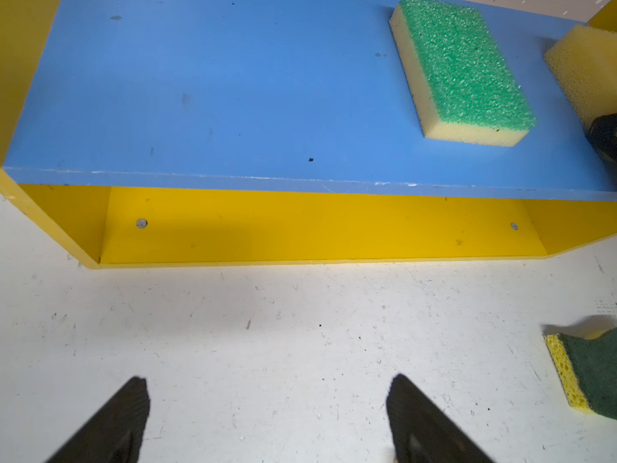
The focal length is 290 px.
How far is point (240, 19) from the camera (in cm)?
20.4
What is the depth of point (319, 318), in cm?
27.2
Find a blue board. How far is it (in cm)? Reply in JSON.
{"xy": [209, 81], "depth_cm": 17.4}
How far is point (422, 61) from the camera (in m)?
0.20
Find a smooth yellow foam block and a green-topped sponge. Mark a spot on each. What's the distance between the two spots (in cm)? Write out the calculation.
Smooth yellow foam block: at (607, 92), depth: about 21.8 cm
Green-topped sponge: at (468, 95), depth: about 18.3 cm
Difference across the image: about 13.1 cm
Depth difference = 21.8 - 18.3 = 3.5 cm
Straight-line distance = sqrt(difference across the image^2 + depth difference^2) = sqrt(13.1^2 + 3.5^2) = 13.6 cm
